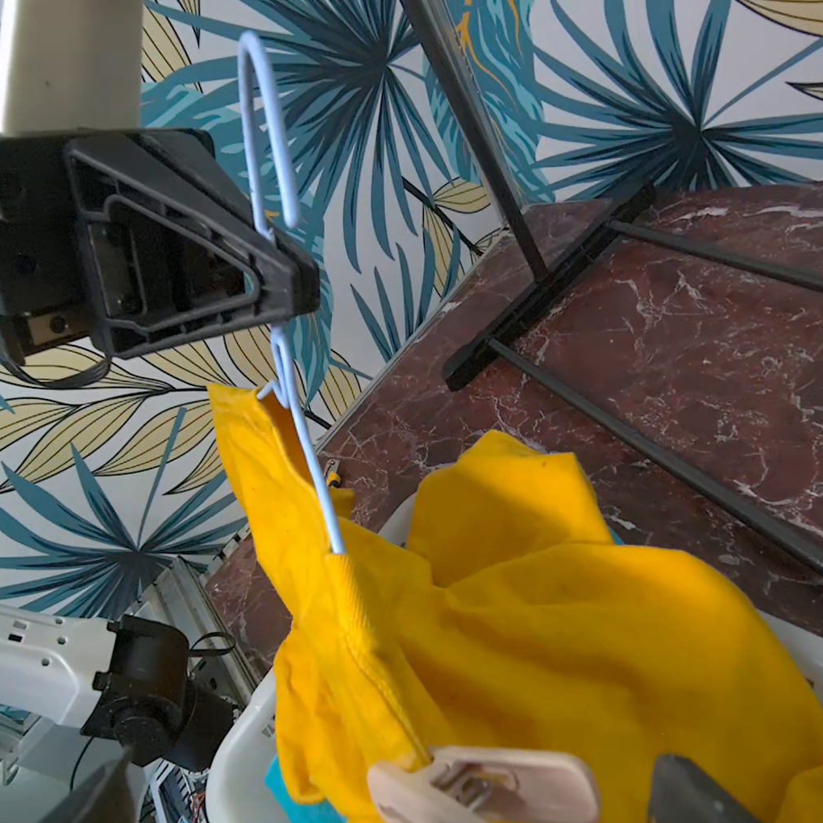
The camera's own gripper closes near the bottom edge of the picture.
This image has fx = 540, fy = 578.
> Please check if the fingers are aligned to the tan clothespin at (438, 804) within 0.019m. Write 1 for yes and 0 for no.
0
> What's the camera's distance to the tan clothespin at (438, 804)? No need to be exact. Tell me briefly.
It's 0.12m away.
